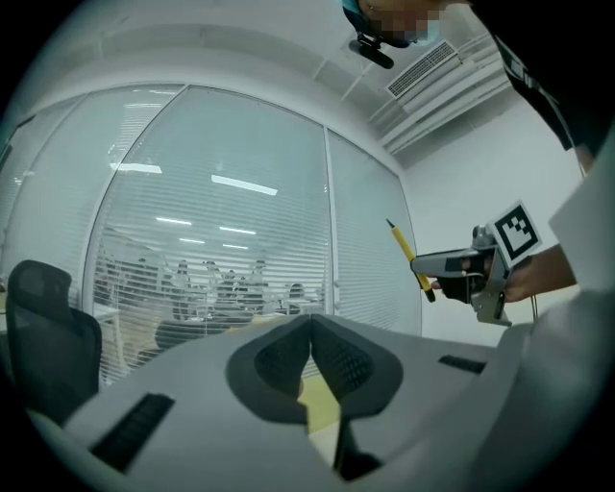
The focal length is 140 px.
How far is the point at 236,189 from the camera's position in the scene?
0.50 meters

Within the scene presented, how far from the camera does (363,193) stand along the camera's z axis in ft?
2.78

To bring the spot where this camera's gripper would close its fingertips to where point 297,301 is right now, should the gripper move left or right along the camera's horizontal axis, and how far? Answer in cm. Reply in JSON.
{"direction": "left", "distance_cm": 5.0}

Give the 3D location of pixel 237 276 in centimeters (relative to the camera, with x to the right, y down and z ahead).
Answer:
(-23.9, 10.8, 45.9)

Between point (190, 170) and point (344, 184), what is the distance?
742 mm

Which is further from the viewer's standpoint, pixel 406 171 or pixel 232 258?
pixel 406 171

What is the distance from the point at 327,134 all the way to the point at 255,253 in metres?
0.89

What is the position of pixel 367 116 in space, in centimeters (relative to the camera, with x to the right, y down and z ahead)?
(74.0, -159.9, 138.5)

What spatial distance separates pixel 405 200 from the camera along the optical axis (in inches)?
44.56

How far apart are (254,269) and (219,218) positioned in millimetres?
218

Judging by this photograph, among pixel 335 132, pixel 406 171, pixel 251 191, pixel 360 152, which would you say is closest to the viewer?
pixel 251 191

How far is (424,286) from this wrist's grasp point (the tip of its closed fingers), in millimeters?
191

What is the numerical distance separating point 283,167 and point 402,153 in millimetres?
1904

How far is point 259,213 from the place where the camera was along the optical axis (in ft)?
1.74

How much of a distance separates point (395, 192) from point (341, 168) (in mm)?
604

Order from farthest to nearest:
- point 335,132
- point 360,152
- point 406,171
point 406,171 → point 360,152 → point 335,132

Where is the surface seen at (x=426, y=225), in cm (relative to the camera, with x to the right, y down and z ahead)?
(121.3, -19.9, 124.7)

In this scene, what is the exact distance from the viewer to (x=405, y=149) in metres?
1.54

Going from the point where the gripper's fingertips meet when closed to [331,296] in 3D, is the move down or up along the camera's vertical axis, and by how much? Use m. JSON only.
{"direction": "down", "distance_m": 0.172}

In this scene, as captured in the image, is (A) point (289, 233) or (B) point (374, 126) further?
(B) point (374, 126)

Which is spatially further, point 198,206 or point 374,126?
point 374,126

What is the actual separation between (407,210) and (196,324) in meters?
1.56

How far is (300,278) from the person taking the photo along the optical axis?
557mm

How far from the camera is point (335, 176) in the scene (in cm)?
76.1

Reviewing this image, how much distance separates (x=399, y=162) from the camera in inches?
55.74

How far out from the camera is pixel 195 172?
1.418ft

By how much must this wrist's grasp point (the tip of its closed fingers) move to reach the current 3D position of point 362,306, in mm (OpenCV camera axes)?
(262, 252, 552)
